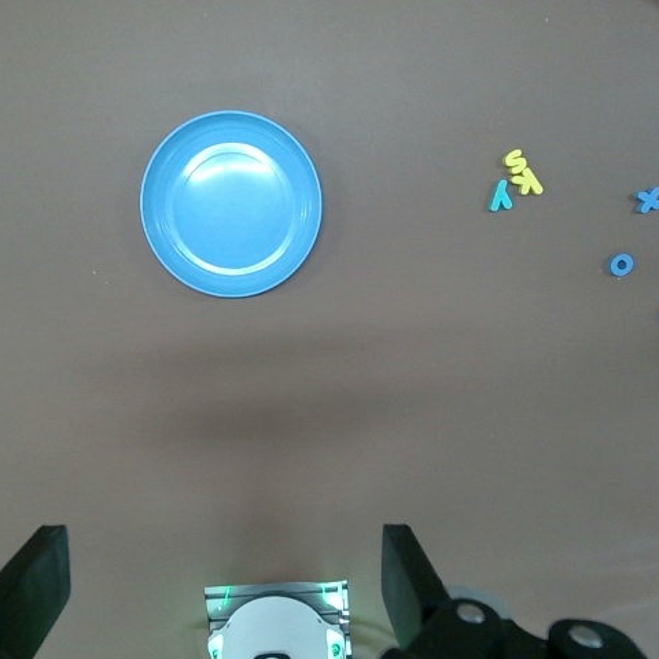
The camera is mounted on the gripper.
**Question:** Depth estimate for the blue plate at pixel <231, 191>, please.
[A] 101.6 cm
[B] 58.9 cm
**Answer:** B

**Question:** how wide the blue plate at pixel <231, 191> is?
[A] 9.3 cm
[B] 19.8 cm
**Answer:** B

